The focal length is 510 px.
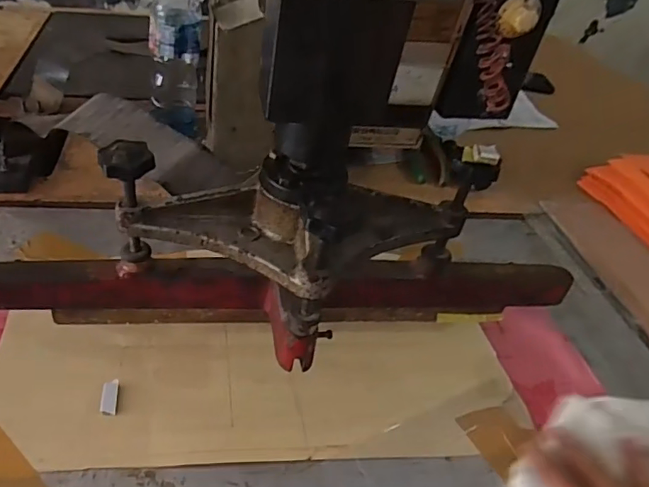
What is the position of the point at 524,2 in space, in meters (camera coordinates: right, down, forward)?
(0.197, -0.245, 0.567)

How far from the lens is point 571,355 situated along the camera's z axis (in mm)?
529

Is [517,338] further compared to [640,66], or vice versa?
[640,66]

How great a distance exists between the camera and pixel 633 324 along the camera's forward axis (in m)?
0.586

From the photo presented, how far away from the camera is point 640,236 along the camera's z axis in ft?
2.345

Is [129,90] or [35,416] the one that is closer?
[35,416]

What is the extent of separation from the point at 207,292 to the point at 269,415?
11.1 centimetres

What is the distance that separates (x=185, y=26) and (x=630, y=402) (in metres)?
0.608

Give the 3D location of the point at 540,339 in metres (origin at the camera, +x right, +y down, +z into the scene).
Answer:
(0.204, 0.094, 0.543)

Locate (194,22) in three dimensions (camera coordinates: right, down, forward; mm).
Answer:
(-169, -283, 638)

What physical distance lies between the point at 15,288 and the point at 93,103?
19.3 cm

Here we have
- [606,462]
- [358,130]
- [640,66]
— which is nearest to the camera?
[606,462]

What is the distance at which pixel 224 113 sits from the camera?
24.00 inches

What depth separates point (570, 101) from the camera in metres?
1.030

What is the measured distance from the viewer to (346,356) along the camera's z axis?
474 mm

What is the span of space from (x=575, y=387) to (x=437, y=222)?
0.220 meters

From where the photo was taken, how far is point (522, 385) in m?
0.506

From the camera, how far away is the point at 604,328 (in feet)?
1.897

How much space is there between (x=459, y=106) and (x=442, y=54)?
0.070m

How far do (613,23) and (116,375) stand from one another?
2.024 meters

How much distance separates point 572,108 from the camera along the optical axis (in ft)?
3.310

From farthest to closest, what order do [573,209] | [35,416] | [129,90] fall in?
[129,90]
[573,209]
[35,416]

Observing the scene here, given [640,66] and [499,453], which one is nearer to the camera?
[499,453]
